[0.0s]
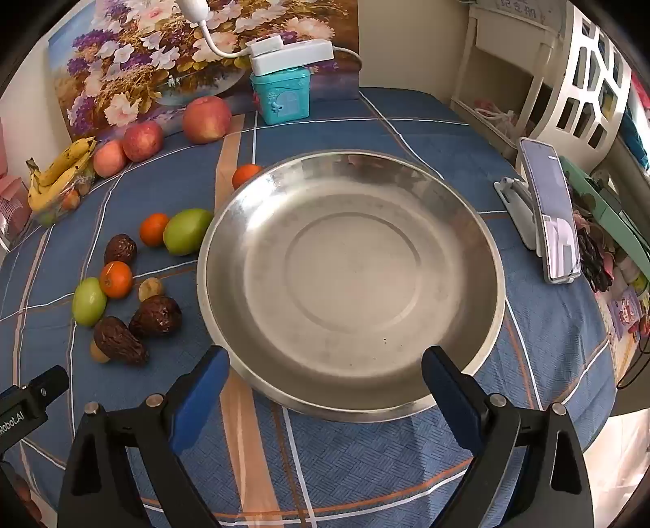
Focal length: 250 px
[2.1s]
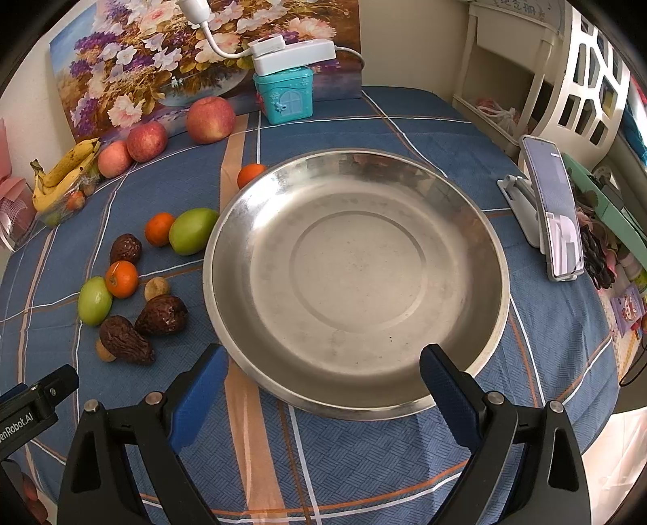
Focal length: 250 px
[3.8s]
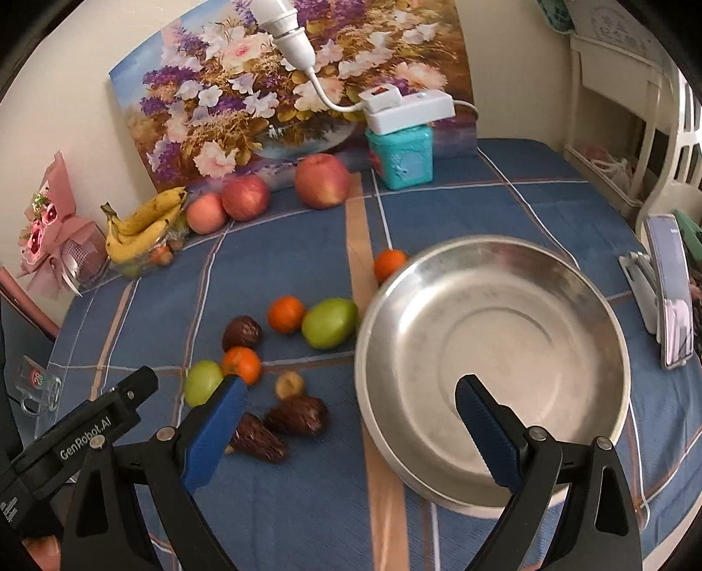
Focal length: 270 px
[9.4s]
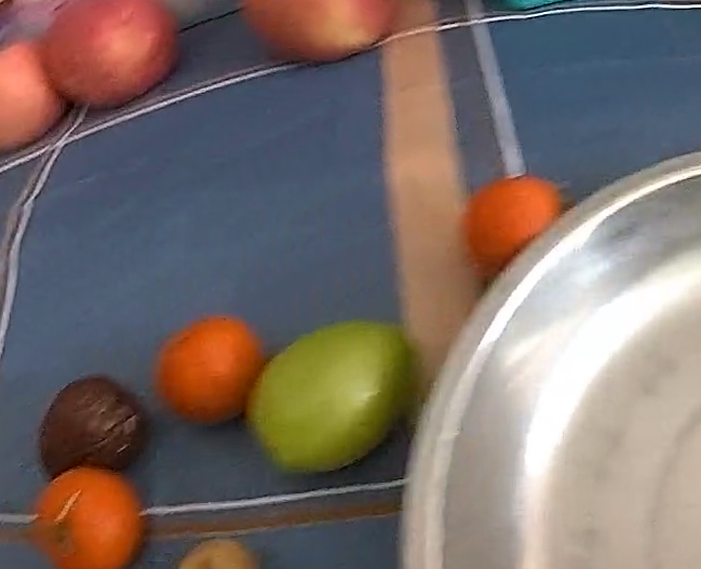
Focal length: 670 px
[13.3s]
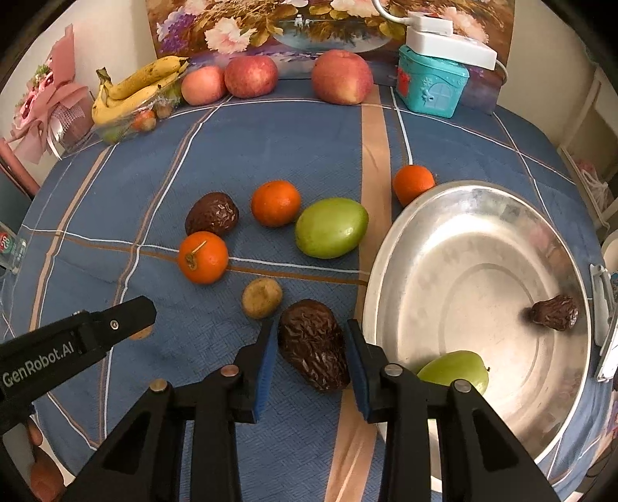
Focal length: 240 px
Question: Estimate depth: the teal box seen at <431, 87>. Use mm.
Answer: around 195 mm

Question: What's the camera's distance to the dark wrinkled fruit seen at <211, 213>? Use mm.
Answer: around 156 mm

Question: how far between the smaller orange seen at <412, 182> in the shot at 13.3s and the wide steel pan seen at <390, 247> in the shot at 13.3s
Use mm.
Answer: around 60 mm

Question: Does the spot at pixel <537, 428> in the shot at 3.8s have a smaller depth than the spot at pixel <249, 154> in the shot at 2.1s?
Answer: yep

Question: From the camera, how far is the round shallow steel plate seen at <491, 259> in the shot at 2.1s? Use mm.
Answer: around 166 mm

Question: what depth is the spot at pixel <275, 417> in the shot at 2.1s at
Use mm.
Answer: around 144 mm

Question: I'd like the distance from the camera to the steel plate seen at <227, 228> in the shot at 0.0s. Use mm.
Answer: around 190 mm

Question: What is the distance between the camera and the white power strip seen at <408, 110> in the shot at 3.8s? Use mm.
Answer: around 281 mm

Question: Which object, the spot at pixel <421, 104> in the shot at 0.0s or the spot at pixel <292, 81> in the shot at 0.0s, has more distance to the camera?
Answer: the spot at pixel <421, 104> in the shot at 0.0s

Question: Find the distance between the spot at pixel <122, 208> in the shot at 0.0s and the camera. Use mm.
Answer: around 244 mm

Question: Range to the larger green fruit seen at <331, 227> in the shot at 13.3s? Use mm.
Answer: around 140 mm

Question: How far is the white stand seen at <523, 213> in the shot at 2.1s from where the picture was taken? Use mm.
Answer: around 219 mm

